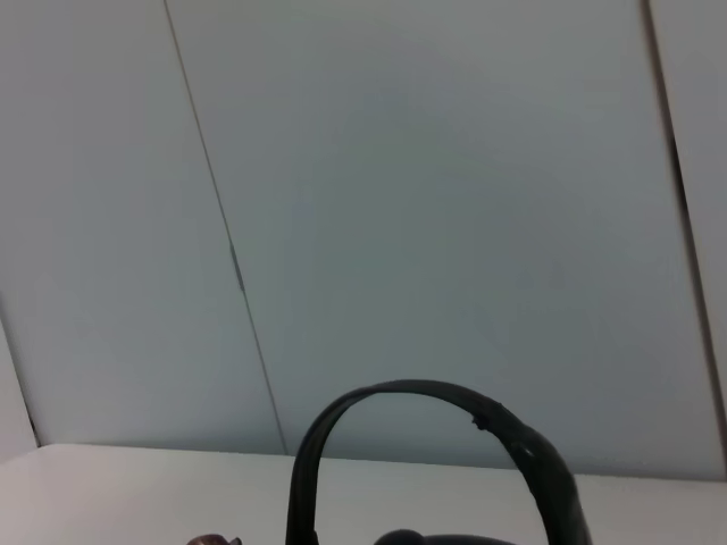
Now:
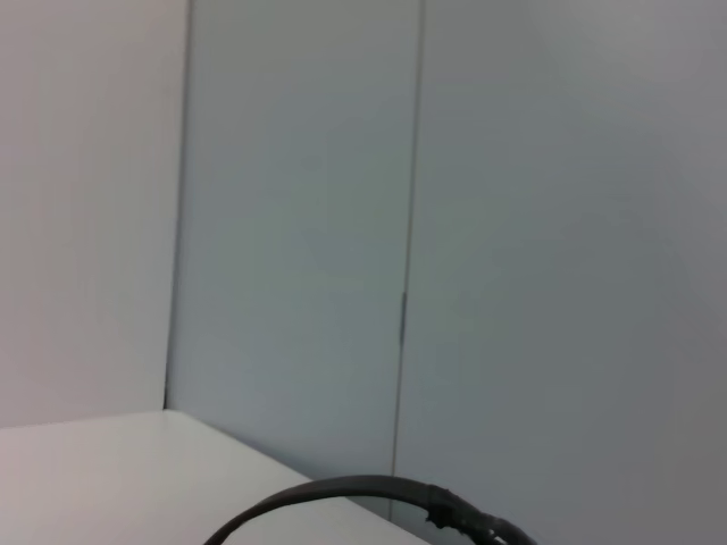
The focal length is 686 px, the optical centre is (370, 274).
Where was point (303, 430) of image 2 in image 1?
[182, 408]
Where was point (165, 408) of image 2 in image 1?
[40, 445]
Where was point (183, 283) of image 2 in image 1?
[11, 314]
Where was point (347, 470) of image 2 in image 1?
[235, 427]
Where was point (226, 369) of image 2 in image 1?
[87, 382]
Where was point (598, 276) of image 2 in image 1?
[385, 166]
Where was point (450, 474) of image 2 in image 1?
[324, 389]
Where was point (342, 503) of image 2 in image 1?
[238, 456]
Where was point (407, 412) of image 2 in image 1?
[270, 351]
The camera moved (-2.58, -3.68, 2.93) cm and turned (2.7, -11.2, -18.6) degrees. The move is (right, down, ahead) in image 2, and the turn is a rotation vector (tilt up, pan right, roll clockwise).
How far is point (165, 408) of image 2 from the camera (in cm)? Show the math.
Same point in image 1: (40, 445)
Lens distortion: small
Without the rotation = (40, 445) rotated by (-2.7, 11.2, 18.6) degrees = (150, 378)
Parallax in y = 378 - 408 = -30 px
Pixels from centre = 378 - 274 = 104 px
Depth = (focal length * move down - pixels from centre * move ahead) / parallax = (686 * (-3.68) - 104 * 2.93) / (-30) = (-2524.48 - 304.72) / (-30) = -2829.2 / (-30) = 94.3 cm
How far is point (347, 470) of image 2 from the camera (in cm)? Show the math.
Same point in image 1: (235, 427)
Lens distortion: small
Without the rotation = (235, 427) rotated by (-2.7, 11.2, 18.6) degrees = (322, 427)
Parallax in y = 427 - 470 = -43 px
Pixels from centre = 427 - 274 = 153 px
Depth = (focal length * move down - pixels from centre * move ahead) / parallax = (686 * (-3.68) - 153 * 2.93) / (-43) = (-2524.48 - 448.29) / (-43) = -2972.77 / (-43) = 69.1 cm
